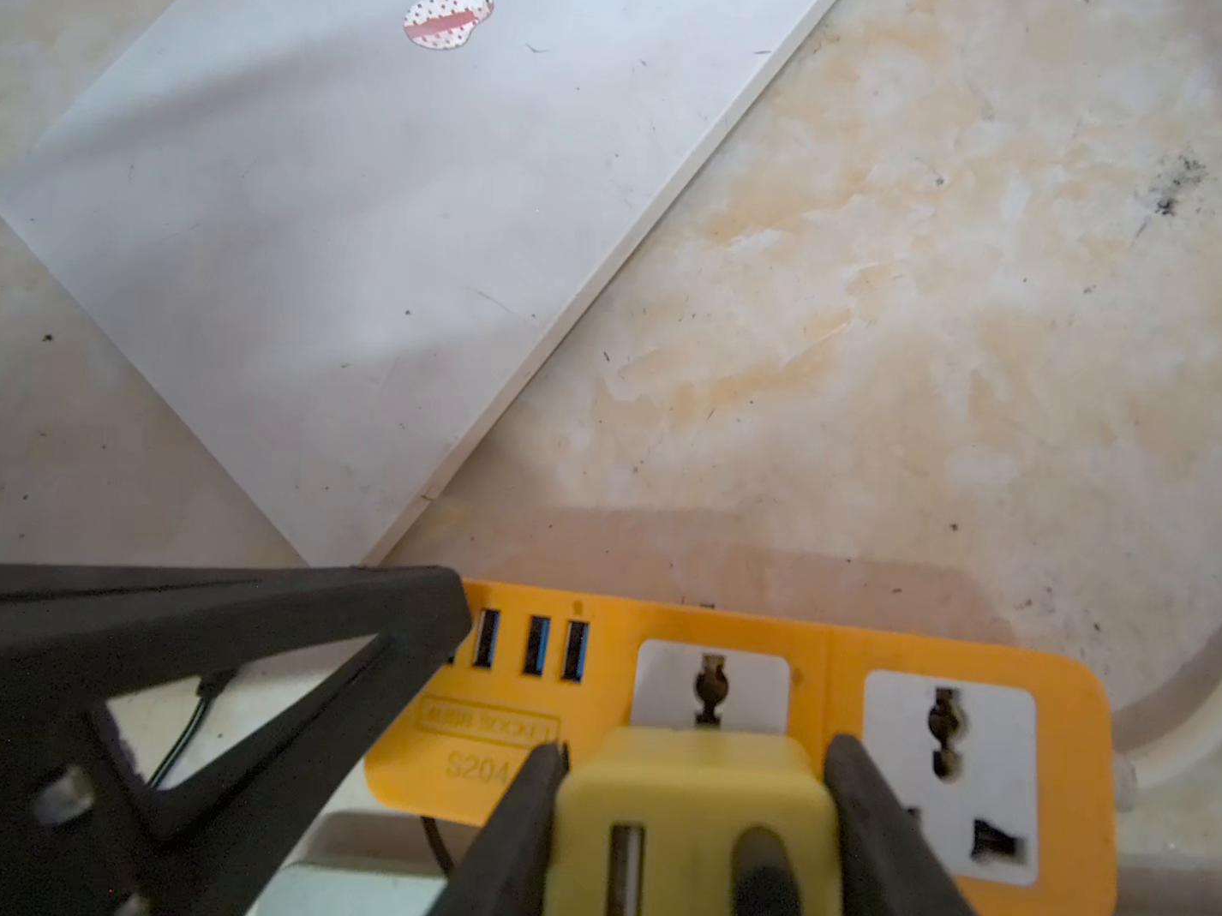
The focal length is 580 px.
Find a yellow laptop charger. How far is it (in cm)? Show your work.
Position in the image: (695, 811)
Edge pixels: (550, 855), (839, 855)
Span in pixels = 839 - 550 = 289 px
Physical span ≈ 3.7 cm
Depth = focal length × physical span / span in pixels = 580 × 3.7 / 289 = 7.4 cm
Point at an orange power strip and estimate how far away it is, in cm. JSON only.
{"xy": [830, 671], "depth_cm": 12.6}
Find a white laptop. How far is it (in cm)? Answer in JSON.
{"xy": [322, 251], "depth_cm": 18.8}
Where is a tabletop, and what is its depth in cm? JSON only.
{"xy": [926, 314], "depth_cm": 17.2}
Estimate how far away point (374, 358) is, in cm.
17.6
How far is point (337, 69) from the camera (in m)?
0.205
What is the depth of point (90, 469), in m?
0.196
